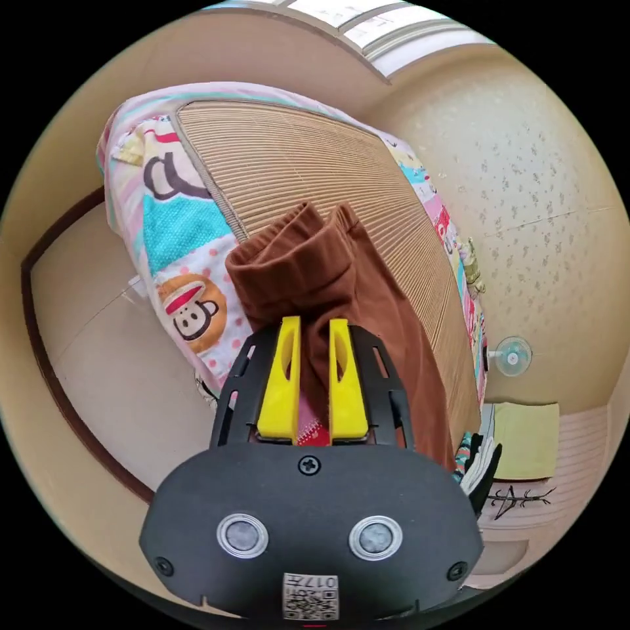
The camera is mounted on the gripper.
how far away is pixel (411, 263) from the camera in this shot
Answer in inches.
18.7 inches
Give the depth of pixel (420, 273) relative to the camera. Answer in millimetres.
504 millimetres
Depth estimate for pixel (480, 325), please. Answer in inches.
51.6 inches
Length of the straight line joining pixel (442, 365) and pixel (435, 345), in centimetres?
10.6 centimetres
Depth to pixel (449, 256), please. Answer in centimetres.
86.9 centimetres
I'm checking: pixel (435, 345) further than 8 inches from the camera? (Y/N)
Y
